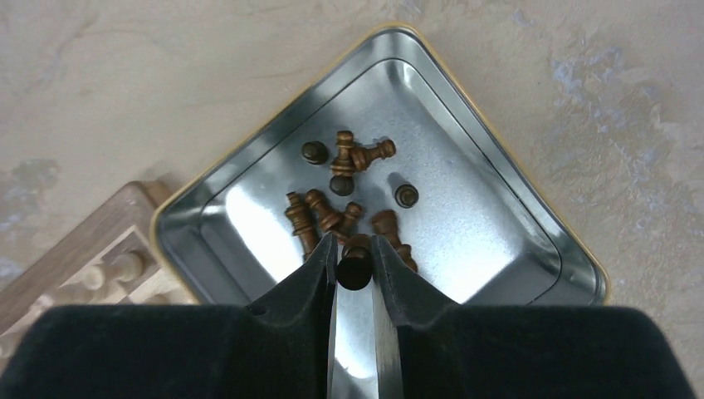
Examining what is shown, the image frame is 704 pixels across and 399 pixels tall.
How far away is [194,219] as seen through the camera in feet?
0.785

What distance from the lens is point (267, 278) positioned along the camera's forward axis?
9.62 inches

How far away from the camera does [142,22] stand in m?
0.246

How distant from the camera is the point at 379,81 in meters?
0.231

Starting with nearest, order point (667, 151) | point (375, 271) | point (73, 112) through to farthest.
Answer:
point (375, 271) → point (667, 151) → point (73, 112)

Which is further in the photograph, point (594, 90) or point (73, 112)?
point (73, 112)

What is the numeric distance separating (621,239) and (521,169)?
0.351 ft

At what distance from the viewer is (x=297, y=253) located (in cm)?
24.2

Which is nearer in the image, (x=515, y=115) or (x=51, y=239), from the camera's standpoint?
(x=515, y=115)

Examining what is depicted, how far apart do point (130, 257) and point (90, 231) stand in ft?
0.117

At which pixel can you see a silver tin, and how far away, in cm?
(498,241), 23.0 cm

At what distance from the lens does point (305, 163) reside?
0.781ft

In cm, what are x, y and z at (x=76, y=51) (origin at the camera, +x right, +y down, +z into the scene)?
(-19.9, -10.8, 25.2)

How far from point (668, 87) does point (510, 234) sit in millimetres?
132

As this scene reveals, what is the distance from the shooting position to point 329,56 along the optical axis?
237 millimetres

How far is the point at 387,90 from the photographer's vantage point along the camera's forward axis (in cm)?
23.1

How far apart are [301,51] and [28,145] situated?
0.211m

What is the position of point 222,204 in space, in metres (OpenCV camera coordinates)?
(-0.092, -0.001, 0.245)
